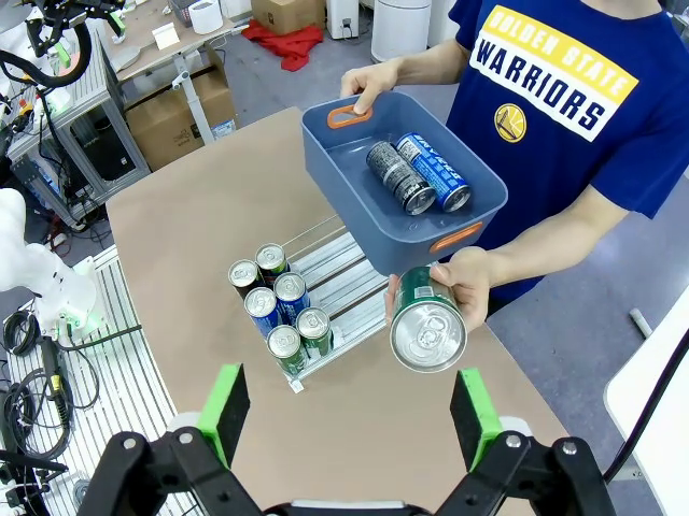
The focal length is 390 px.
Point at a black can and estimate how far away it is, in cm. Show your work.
Pixel: (395, 176)
Edge pixels: (388, 189), (411, 167)
Apparent size = √((411 − 388)² + (189 − 167)²) = 32 px
Real size ≈ 4.6 cm
Distance = focal length × real size ÷ apparent size = 390 × 4.6 ÷ 32 = 56.1 cm
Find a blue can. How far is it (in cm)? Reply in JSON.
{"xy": [431, 172], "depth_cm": 53.1}
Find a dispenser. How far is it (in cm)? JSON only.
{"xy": [350, 282], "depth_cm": 76.7}
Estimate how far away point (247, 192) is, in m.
0.889
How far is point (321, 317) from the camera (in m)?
0.592
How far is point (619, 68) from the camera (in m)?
0.377
